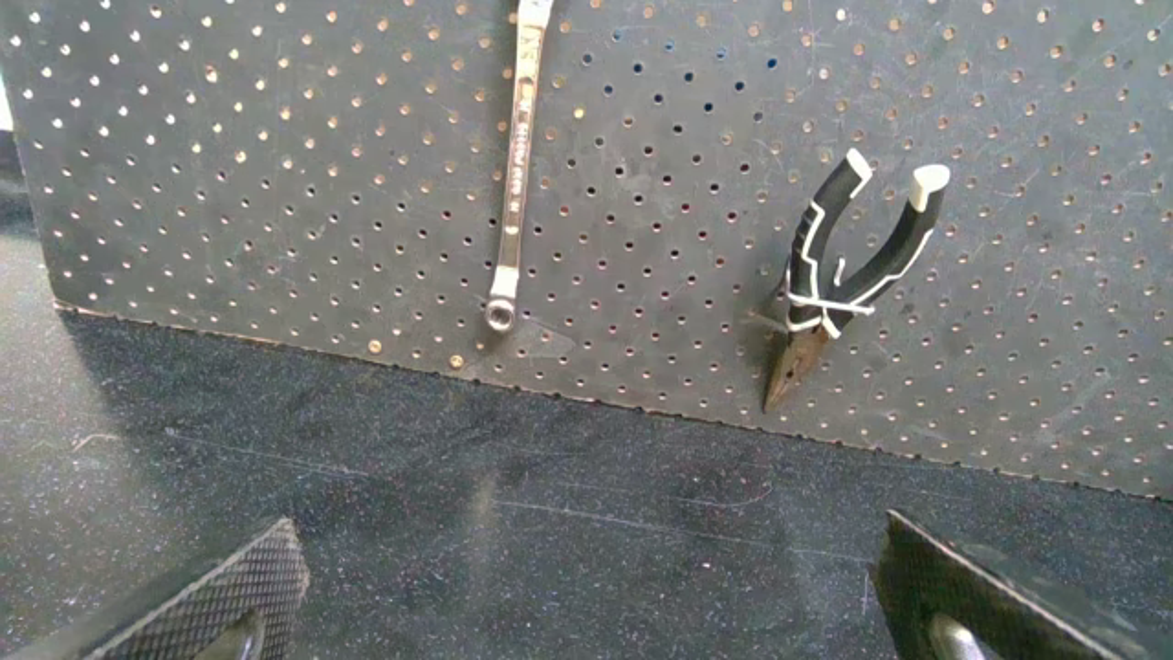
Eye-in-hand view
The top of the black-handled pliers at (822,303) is 17.7 cm above the table.
